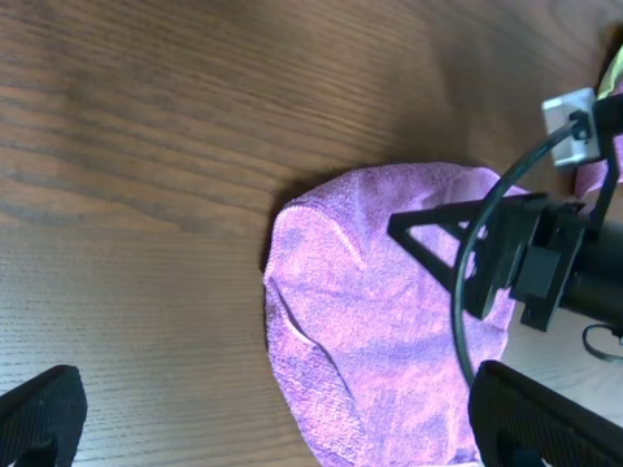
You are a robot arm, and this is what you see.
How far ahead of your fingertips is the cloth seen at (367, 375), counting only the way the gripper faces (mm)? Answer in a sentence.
The cloth seen at (367, 375) lies ahead of the gripper tips, along the gripper axis, by 180 millimetres.
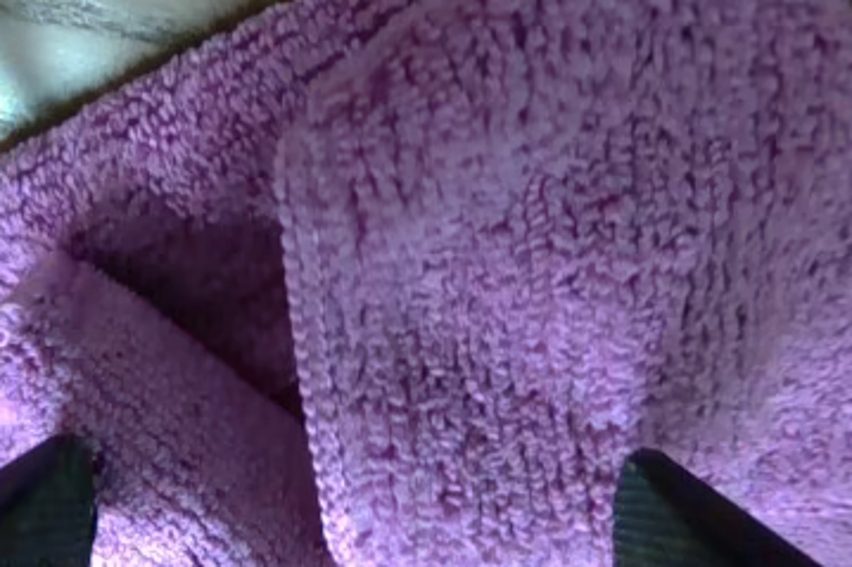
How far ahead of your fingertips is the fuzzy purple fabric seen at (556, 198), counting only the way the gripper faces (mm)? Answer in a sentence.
The fuzzy purple fabric seen at (556, 198) lies ahead of the gripper tips, along the gripper axis, by 24 millimetres.
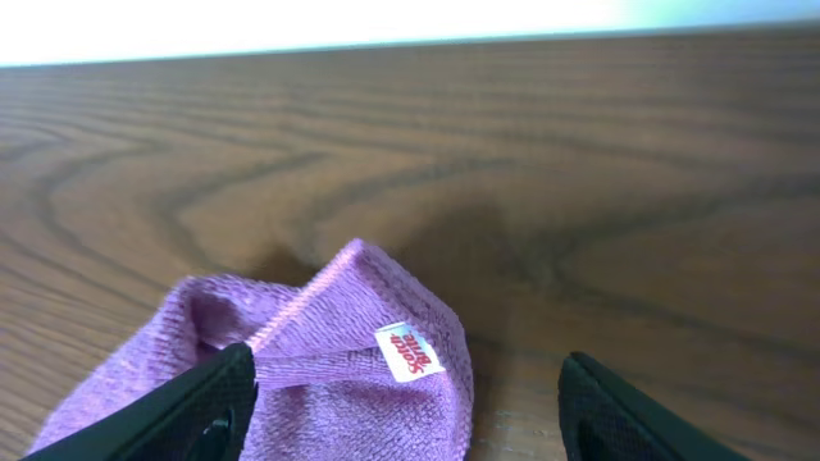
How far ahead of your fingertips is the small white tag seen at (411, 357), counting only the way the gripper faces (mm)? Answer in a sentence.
The small white tag seen at (411, 357) lies ahead of the gripper tips, along the gripper axis, by 41 millimetres.
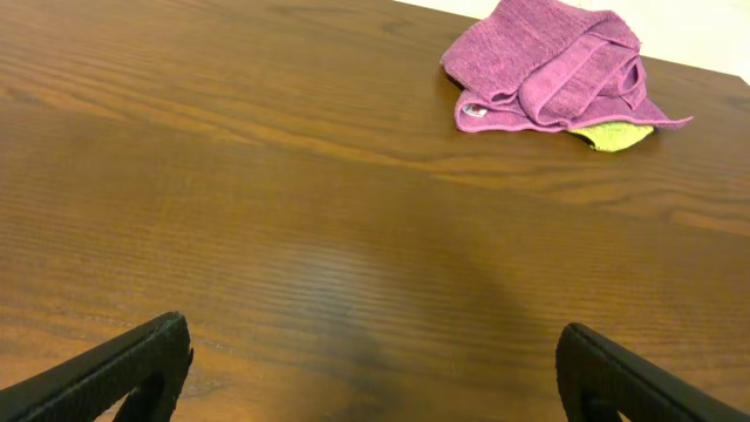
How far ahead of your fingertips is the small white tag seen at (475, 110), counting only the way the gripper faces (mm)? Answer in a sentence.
The small white tag seen at (475, 110) lies ahead of the gripper tips, along the gripper axis, by 310 millimetres.
